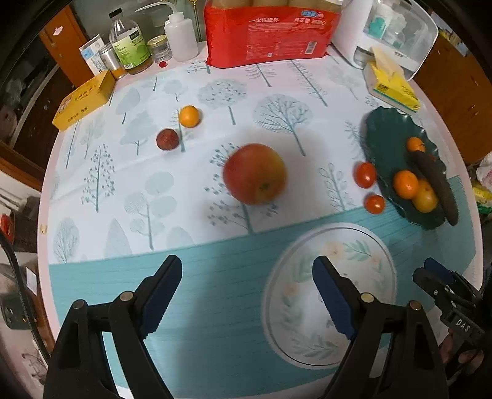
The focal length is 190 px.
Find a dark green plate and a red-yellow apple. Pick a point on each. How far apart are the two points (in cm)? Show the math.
Dark green plate: pixel (381, 129), depth ≈ 25.6 cm
Red-yellow apple: pixel (254, 173), depth ≈ 18.0 cm
Gap across the image ≈ 26.5 cm
Depth gap = 25.6 - 18.0 = 7.6 cm
Straight-line distance = √(gap across the image² + depth gap²) = √(26.5² + 7.6²) = 27.6 cm
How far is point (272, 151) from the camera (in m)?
0.193
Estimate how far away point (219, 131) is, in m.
0.262
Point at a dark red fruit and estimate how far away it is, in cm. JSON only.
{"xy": [168, 139], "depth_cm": 23.4}
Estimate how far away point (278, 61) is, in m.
0.315
